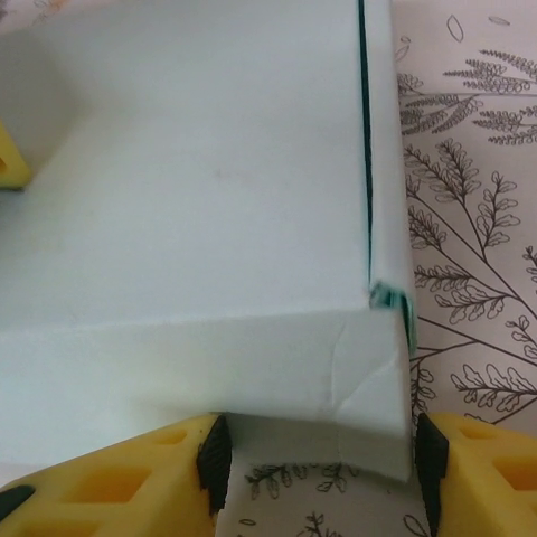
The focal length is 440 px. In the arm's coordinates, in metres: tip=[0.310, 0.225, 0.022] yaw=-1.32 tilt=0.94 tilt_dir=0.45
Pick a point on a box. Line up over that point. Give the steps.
Box: at (199, 256)
Spot straight below the gripper: (324, 434)
Error right in the picture ~ -0.015 m
Error up in the picture ~ 0.029 m
Picture right, in the arm's axes = (cos(yaw), sin(yaw)) = (cos(-1.32), sin(-1.32)) = (0.248, -0.969)
Picture up, in the arm's axes = (-sin(yaw), cos(yaw)) = (0.969, 0.248)
Move = error right * picture right + error up * picture up = -0.015 * (0.248, -0.969) + 0.029 * (0.969, 0.248) = (0.024, 0.022) m
Target = tip + move = (0.310, 0.225) + (0.024, 0.022) = (0.334, 0.247) m
Distance to move = sqrt(0.024**2 + 0.022**2) = 0.033 m
Lined up to begin with (within 0.02 m)? 0.033 >= 0.02, so no
